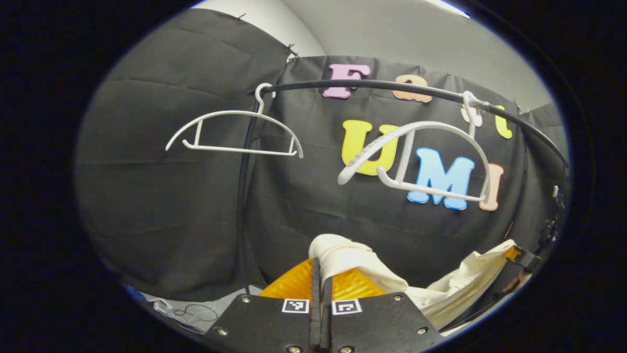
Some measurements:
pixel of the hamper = Hamper not visible
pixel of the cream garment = (352, 263)
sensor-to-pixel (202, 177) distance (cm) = 72.8
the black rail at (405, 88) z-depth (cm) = 22.7
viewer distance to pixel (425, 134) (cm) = 73.2
